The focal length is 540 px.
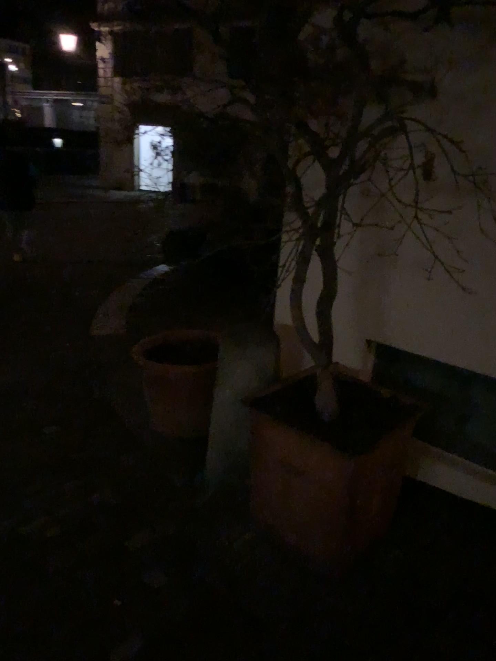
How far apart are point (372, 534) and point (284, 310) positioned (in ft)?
3.45

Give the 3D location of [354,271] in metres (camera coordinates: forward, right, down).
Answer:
(2.31, 0.45, -0.22)

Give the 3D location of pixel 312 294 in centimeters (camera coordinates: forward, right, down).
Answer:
(255, 31, -14)

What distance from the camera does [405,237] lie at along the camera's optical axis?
2.03 metres

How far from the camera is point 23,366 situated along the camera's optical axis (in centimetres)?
388

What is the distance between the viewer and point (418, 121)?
4.43 feet

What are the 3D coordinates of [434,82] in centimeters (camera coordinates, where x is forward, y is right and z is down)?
(191, 66, -85)

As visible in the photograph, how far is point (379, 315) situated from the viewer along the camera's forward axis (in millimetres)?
2305

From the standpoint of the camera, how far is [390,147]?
163 cm

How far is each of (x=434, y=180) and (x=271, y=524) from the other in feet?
4.53

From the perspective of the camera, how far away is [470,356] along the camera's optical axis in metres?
2.06

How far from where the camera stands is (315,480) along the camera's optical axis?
182 centimetres

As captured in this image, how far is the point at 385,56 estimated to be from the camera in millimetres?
1799

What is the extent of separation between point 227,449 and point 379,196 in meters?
1.32

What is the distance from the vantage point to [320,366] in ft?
6.16
